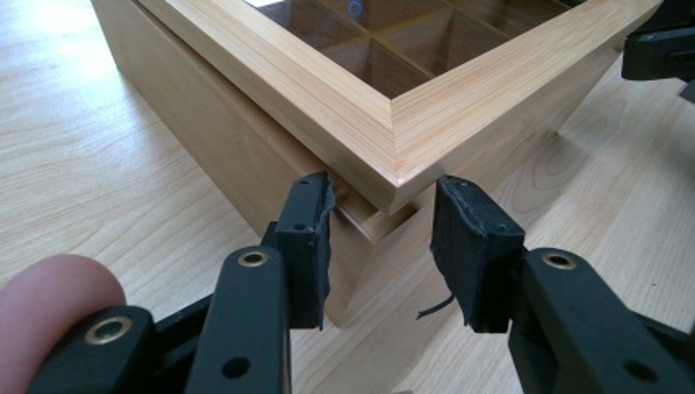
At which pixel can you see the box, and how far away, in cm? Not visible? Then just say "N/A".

(394, 123), 9.2 cm

